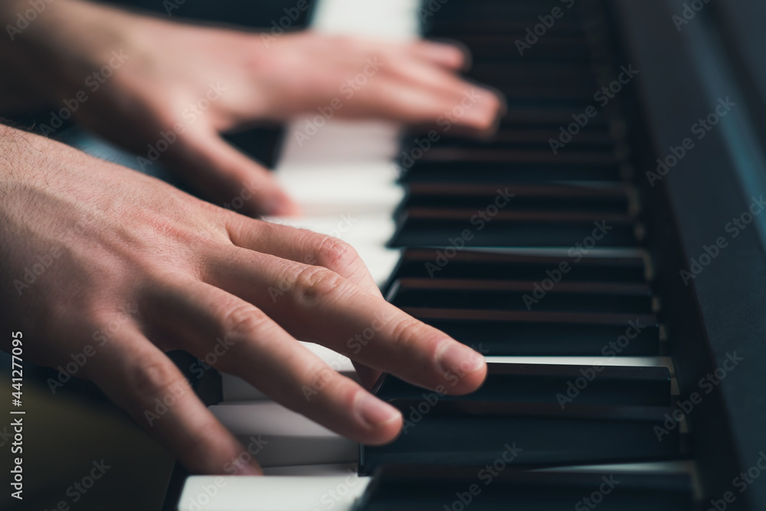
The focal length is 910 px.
Input: For this image, determine the depth of the piano key at pixel x=522, y=430.
Output: Roughly 267 mm
Input: What's the biggest dimension of the piano key at pixel x=522, y=430?
Output: Roughly 93 mm
